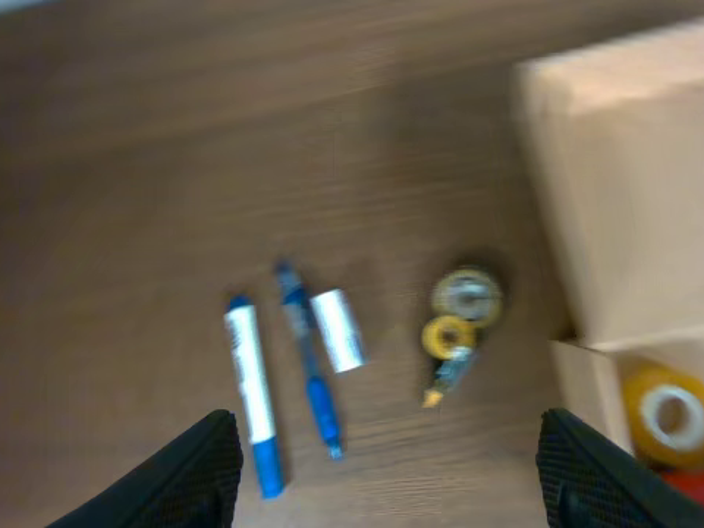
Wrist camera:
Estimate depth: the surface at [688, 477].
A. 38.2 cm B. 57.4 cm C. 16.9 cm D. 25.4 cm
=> D. 25.4 cm
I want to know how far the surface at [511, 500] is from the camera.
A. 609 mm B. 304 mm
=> B. 304 mm
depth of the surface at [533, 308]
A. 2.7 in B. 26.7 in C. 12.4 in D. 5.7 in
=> C. 12.4 in
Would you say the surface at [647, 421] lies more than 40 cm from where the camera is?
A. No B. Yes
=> A. No
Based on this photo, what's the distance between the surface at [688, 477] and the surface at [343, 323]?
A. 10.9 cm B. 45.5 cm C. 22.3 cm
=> C. 22.3 cm
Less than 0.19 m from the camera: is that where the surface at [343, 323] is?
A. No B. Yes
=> A. No
